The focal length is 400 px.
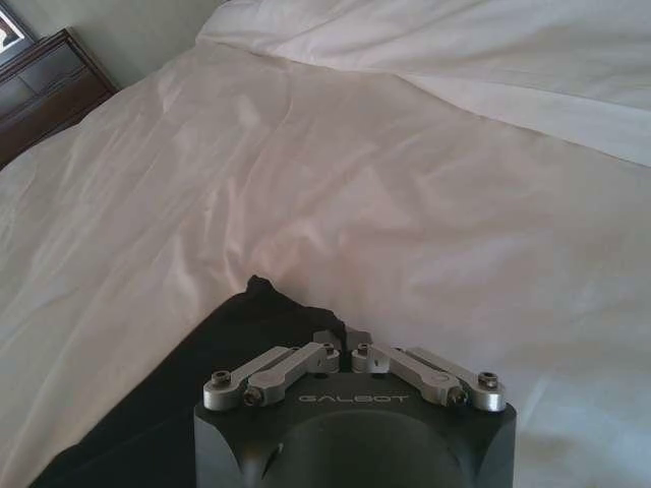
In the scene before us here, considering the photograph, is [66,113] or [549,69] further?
[66,113]

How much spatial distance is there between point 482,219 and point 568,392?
129 mm

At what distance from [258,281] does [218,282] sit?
0.06 metres

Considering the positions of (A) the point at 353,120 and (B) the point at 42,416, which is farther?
(A) the point at 353,120

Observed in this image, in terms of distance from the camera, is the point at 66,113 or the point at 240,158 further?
the point at 66,113

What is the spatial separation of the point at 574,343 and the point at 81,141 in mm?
1184

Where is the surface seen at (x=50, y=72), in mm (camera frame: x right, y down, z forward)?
(-1686, -1104, 2466)

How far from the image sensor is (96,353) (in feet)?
1.27

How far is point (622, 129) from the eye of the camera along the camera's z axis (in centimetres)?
24.1

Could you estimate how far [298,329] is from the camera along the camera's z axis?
0.926 feet

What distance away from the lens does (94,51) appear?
2871 millimetres

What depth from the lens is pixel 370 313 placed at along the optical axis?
276 mm

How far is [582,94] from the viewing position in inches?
10.11

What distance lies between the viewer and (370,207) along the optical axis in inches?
13.47

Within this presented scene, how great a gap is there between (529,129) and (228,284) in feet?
0.94

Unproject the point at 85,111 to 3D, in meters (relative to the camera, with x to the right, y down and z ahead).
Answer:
(-1.555, -0.915, 2.622)

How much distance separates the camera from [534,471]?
0.18 meters

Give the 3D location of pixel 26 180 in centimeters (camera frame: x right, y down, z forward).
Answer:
(-74.8, -17.5, 100.7)

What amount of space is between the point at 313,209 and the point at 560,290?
0.22 metres

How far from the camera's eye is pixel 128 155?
0.76m

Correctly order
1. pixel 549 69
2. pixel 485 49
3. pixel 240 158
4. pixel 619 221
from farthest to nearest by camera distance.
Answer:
pixel 240 158
pixel 485 49
pixel 549 69
pixel 619 221

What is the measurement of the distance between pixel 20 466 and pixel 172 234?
257mm

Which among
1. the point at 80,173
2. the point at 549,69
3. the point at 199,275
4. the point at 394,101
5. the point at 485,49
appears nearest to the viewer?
the point at 549,69
